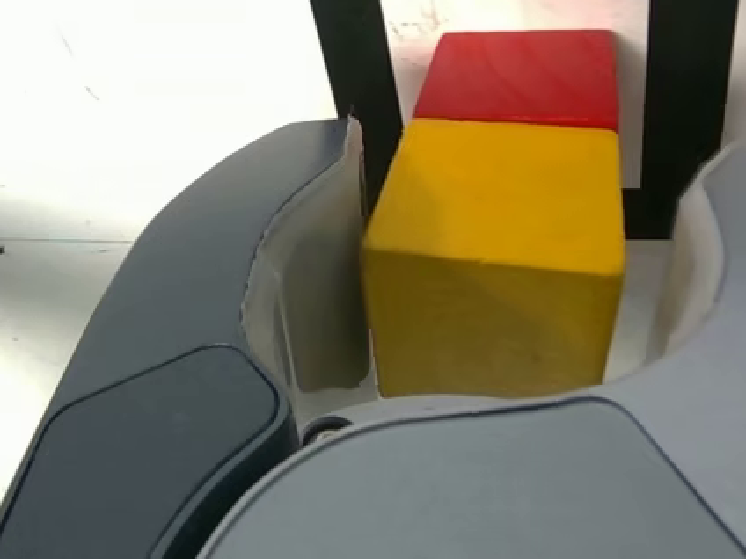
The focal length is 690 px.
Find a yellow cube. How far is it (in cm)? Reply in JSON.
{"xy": [493, 245], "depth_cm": 10.9}
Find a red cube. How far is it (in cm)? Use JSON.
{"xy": [553, 78], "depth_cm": 14.5}
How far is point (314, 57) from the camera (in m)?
0.183
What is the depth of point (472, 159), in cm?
12.6
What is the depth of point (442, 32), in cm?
16.9
